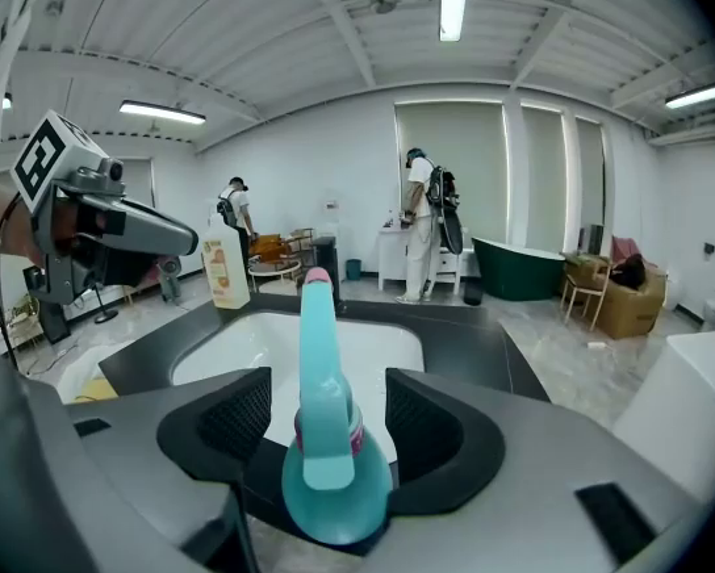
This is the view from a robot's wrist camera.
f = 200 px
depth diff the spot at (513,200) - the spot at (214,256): 1.8 m
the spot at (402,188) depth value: 2.5 m
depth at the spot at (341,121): 2.3 m
